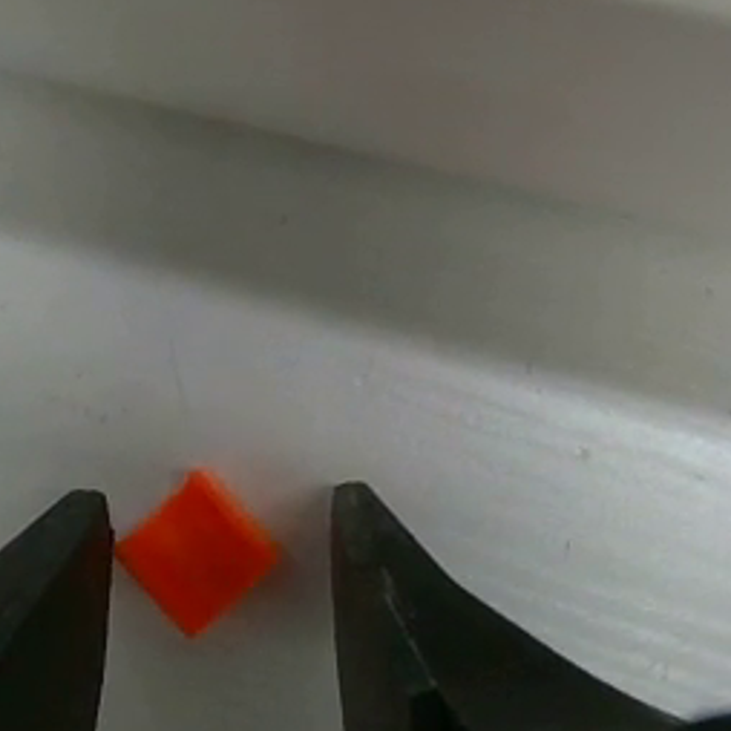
- What's the distance to the small smooth orange brick from the camera position? I need it in cm. Answer in JSON.
- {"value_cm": 15.2}
- How far should the jaws open to grab the small smooth orange brick? I need it in cm. Answer in JSON.
- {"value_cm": 1.7}
